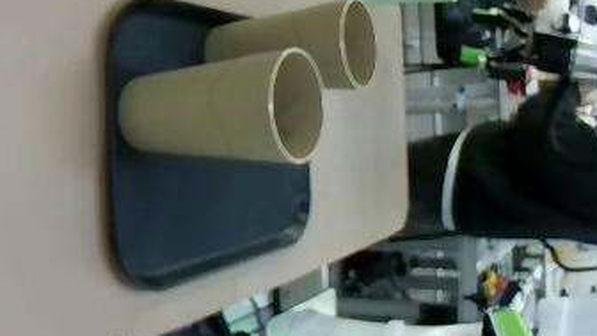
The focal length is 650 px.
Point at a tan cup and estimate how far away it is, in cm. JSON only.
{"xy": [251, 109], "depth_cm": 45.5}
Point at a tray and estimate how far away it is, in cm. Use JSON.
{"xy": [189, 216], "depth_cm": 61.0}
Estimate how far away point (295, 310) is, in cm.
111.0
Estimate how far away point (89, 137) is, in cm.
50.5
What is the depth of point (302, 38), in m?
0.590
